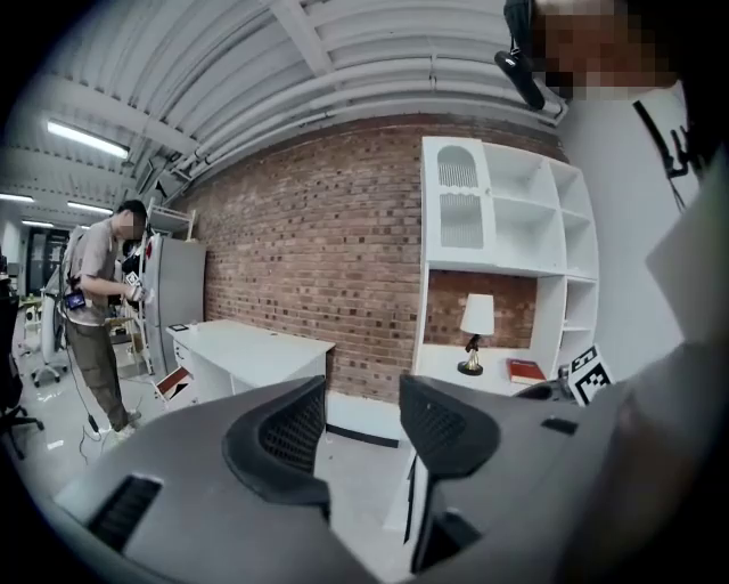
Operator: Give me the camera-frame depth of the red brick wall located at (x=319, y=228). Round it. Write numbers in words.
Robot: forty-six inches
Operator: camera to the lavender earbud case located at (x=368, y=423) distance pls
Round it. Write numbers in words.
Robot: can't see any lavender earbud case
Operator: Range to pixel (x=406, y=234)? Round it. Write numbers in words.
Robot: forty inches
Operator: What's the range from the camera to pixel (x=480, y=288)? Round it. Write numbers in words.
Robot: thirty-six inches
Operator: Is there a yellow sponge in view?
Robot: no
